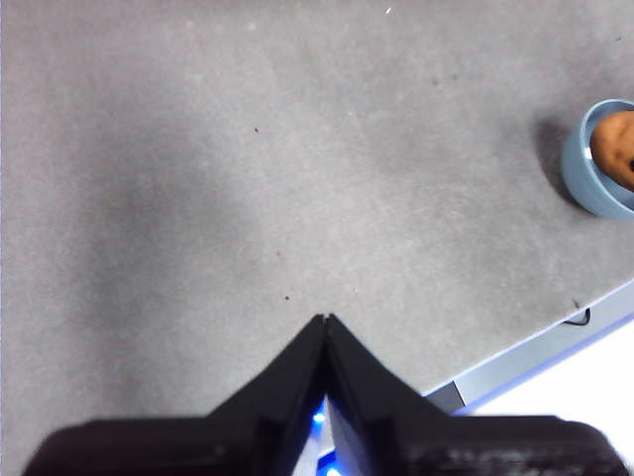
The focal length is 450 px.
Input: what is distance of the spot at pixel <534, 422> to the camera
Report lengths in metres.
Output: 0.056 m
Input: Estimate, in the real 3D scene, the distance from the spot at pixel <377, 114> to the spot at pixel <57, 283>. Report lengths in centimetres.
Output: 30.1 cm
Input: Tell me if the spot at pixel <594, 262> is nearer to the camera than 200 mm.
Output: No
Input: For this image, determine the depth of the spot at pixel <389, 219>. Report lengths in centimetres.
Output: 39.9 cm
